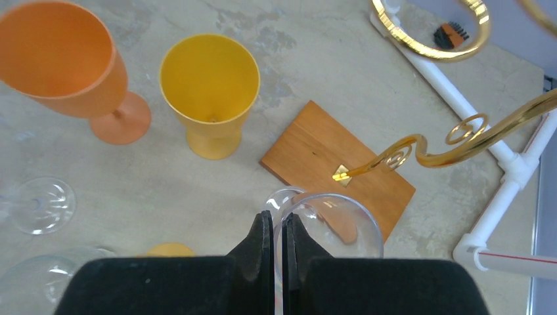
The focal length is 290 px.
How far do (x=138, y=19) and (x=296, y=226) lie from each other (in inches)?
16.71

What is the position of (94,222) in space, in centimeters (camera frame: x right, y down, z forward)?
(-23.1, 7.4, 34.4)

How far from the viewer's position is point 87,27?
0.786ft

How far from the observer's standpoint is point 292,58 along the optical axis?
1.467 feet

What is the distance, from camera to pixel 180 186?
1.230ft

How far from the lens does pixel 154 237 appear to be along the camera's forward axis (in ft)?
1.170

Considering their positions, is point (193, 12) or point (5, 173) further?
point (193, 12)

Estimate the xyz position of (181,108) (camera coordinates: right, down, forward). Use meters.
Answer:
(-0.098, -0.051, 0.272)

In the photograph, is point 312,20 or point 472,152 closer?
point 472,152

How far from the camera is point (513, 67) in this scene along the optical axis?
55.9cm

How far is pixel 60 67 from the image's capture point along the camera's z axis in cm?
26.5

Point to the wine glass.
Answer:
(335,230)

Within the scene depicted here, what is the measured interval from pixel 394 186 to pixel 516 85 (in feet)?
1.199

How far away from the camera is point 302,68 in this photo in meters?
0.448

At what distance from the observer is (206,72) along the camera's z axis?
0.278 m

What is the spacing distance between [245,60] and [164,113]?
0.603 feet

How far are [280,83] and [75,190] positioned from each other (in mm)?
308

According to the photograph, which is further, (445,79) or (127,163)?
(445,79)
